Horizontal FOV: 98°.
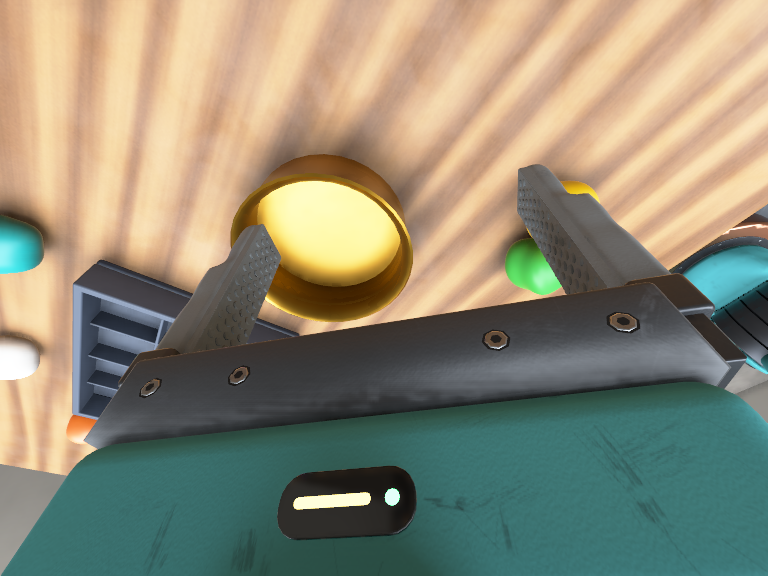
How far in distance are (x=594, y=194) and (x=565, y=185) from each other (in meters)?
0.021

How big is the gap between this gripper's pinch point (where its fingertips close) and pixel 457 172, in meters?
0.133

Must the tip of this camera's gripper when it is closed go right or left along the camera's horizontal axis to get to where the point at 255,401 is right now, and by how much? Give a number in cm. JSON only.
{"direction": "left", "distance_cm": 2.5}

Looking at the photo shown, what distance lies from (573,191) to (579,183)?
0.037 ft

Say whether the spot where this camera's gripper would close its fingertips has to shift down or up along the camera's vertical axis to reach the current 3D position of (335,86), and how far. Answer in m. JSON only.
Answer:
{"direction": "up", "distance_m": 0.101}

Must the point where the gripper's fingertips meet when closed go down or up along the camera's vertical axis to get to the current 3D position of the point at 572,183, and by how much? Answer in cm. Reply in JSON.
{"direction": "up", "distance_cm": 4.4}

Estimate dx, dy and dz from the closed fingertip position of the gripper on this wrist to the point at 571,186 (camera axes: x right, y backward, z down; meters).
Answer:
(0.133, -0.091, -0.041)

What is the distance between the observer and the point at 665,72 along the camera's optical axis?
21.3 centimetres

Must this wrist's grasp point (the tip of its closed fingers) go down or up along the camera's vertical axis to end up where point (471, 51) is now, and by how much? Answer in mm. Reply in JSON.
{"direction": "up", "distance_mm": 115}

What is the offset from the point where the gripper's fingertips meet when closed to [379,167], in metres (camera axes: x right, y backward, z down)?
(-0.005, -0.105, -0.060)

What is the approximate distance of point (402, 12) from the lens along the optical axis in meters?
0.195

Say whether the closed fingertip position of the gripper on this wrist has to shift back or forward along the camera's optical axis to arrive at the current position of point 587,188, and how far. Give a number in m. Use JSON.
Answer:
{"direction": "forward", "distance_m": 0.089}

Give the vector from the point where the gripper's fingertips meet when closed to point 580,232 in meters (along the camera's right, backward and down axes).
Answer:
(0.055, 0.054, 0.016)

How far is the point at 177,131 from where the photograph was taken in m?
0.239

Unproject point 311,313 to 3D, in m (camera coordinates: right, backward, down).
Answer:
(-0.065, -0.299, 0.023)

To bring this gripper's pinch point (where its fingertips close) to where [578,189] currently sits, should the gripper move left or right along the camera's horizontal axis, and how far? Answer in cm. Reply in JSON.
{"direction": "right", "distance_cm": 13.7}

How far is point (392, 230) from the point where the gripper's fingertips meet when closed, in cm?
13.7

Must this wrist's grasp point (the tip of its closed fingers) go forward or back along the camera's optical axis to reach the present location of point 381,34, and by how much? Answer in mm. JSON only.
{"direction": "forward", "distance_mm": 52}

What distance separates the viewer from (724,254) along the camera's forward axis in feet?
2.149
